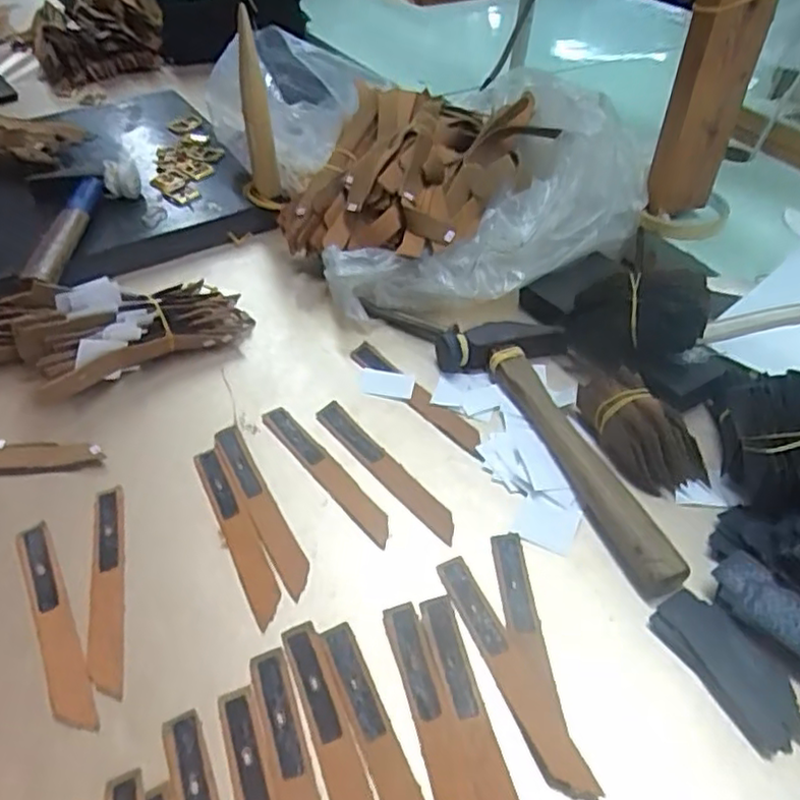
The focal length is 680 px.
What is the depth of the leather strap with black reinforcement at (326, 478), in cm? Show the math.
Endpoints: (270, 410), (387, 538)
Real size ≈ 10.5 cm
Size in pixels = √((387 - 270)² + (538 - 410)²) = 173 px
Depth = focal length × real size / size in pixels = 680 × 10.5 / 173 = 41.3 cm
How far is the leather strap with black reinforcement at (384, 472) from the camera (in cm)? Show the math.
Endpoints: (322, 408), (453, 533)
Real size ≈ 10.9 cm
Size in pixels = √((453 - 322)² + (533 - 408)²) = 181 px
Depth = focal length × real size / size in pixels = 680 × 10.9 / 181 = 41.0 cm
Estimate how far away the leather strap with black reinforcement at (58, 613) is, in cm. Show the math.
Endpoints: (35, 524), (79, 728)
Real size ≈ 10.5 cm
Size in pixels = √((79 - 35)² + (728 - 524)²) = 209 px
Depth = focal length × real size / size in pixels = 680 × 10.5 / 209 = 34.2 cm
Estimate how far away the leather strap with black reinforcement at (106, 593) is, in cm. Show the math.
Endpoints: (106, 491), (106, 695)
Real size ≈ 10.8 cm
Size in pixels = 695 - 491 = 204 px
Depth = focal length × real size / size in pixels = 680 × 10.8 / 204 = 36.0 cm
